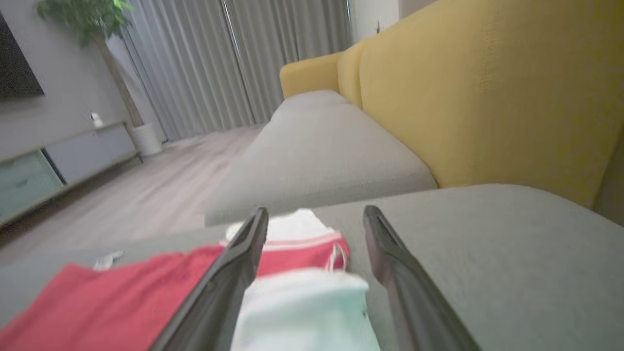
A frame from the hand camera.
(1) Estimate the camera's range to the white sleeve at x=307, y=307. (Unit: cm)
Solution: Roughly 18.9cm.
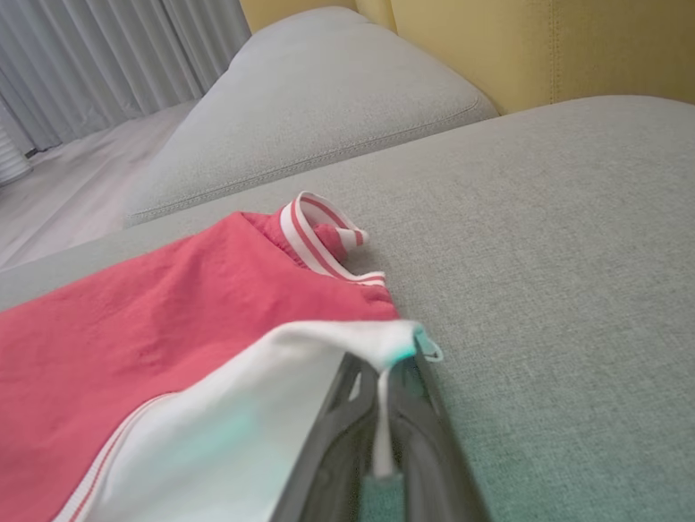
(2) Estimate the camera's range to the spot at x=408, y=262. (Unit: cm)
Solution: Roughly 24.5cm.
